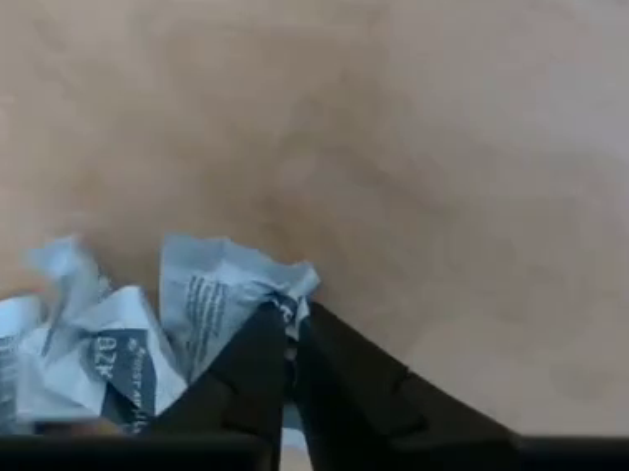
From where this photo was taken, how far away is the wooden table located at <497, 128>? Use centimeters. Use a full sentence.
The estimated depth of the wooden table located at <497, 128> from the camera is 10.1 cm.

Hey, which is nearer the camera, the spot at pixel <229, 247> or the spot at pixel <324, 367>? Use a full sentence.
Of the spot at pixel <229, 247> and the spot at pixel <324, 367>, nearest the camera position is the spot at pixel <324, 367>.

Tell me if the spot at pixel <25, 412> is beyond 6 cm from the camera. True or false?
True

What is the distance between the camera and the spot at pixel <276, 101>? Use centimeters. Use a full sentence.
The range from the camera to the spot at pixel <276, 101> is 9.6 cm.

